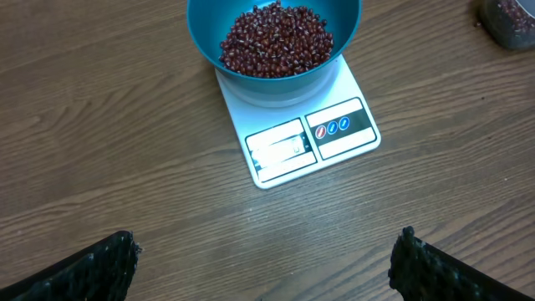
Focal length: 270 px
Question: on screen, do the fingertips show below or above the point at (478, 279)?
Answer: above

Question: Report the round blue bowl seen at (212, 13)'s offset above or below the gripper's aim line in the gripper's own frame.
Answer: up 7.7 cm

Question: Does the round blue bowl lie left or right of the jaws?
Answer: left

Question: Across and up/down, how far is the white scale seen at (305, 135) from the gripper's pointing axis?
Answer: right 4.2 cm / down 4.7 cm

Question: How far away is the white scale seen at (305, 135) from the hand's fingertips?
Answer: 22.4 cm

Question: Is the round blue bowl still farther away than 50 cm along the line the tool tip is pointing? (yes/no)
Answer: no

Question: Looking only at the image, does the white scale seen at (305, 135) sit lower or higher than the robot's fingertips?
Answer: higher

